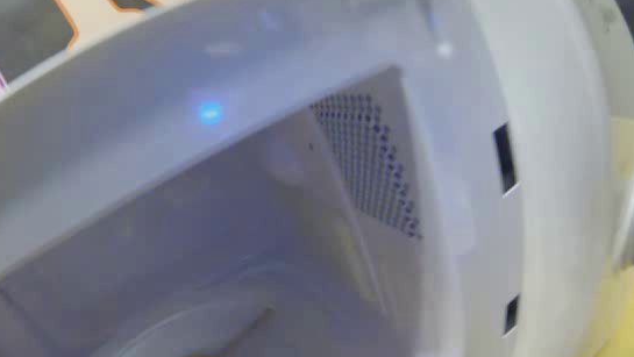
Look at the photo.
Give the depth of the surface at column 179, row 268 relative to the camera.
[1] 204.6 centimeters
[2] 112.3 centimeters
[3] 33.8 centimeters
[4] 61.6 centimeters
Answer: [3]
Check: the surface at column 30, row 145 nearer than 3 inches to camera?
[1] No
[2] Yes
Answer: [2]
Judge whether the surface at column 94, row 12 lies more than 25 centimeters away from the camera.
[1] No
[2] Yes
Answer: [2]
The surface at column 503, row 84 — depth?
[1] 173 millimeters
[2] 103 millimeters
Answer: [2]
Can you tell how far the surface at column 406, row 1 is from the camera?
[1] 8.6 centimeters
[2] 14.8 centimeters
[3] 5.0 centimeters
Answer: [1]
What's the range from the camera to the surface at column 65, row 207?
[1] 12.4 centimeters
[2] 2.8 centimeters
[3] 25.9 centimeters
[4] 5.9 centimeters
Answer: [4]
